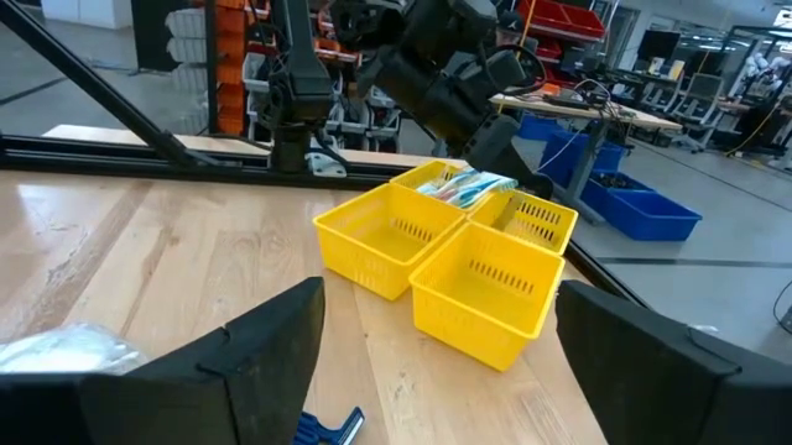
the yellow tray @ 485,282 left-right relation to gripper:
right
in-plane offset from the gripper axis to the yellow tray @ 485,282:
3.5 in to the right / 6.6 in down
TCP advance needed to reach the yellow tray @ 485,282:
12.1 in
